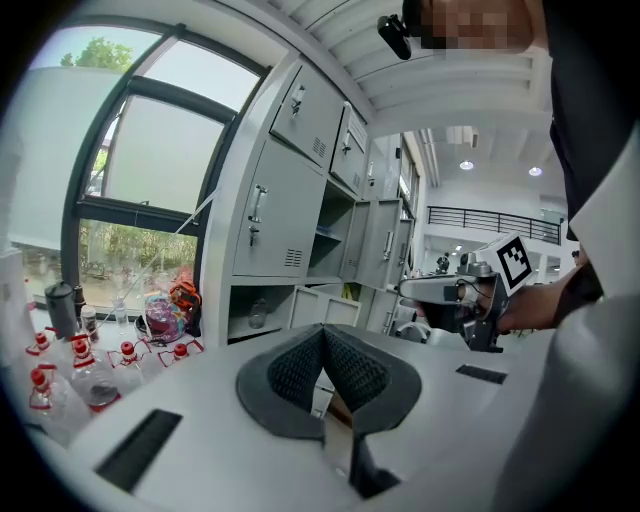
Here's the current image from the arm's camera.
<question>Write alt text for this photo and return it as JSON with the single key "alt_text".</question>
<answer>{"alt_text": "Fisheye view past a dark textured gripper toward grey metal lockers, some open, with red-capped clear bottles by a window on the left."}</answer>
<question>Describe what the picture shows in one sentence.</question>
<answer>A wide-angle gripper camera view shows dark textured fingers in front of grey metal lockers, with clear red-capped bottles by a large window on the left and a person holding a device with a black-and-white marker on the right.</answer>
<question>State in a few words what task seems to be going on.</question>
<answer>Using hand-held grippers near open lockers</answer>
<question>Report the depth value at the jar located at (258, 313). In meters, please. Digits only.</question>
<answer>0.63</answer>
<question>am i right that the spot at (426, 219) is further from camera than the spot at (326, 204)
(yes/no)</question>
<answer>yes</answer>
